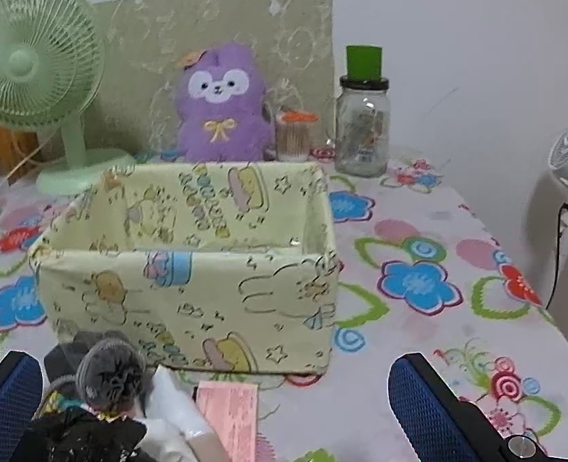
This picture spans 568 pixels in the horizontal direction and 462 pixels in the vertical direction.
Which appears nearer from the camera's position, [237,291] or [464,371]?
[237,291]

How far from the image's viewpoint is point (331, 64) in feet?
2.181

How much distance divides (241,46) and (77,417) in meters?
0.615

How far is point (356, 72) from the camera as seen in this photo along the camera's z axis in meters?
0.547

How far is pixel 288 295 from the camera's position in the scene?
239mm

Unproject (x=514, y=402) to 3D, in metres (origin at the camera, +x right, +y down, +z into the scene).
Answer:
(0.169, 0.118, 0.247)

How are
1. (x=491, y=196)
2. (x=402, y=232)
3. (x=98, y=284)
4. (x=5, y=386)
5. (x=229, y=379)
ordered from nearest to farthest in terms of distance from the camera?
1. (x=5, y=386)
2. (x=98, y=284)
3. (x=229, y=379)
4. (x=402, y=232)
5. (x=491, y=196)

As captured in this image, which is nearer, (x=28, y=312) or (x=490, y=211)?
(x=28, y=312)

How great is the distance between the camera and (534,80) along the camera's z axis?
670mm

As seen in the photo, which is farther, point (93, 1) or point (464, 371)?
point (93, 1)

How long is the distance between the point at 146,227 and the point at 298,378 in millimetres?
205

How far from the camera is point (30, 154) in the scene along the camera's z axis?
67.5 cm

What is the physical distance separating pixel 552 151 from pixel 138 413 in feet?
2.520

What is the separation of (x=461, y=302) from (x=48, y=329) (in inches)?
14.24

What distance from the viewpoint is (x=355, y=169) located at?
0.598 m

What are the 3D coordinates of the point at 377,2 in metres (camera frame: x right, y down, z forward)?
(0.170, -0.377, 0.615)

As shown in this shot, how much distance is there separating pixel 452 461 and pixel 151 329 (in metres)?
0.215

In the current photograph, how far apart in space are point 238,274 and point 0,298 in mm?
276

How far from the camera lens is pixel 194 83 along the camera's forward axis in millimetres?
595

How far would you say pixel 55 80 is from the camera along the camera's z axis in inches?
17.73

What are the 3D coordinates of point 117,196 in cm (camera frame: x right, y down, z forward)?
(-15.1, -3.3, 36.0)

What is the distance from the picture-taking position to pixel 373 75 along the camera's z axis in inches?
21.37

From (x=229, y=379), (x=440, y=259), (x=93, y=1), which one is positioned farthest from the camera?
(x=93, y=1)
